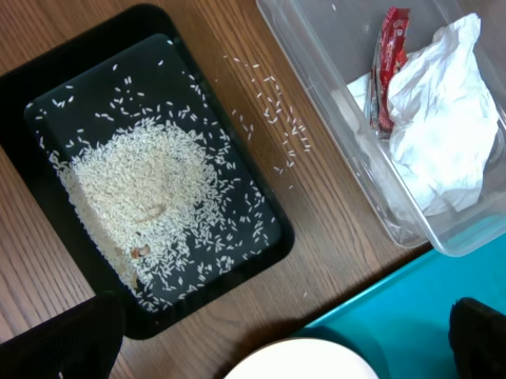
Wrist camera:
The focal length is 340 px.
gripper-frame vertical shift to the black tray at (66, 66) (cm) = up: 3.6
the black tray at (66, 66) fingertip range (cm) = 35.4
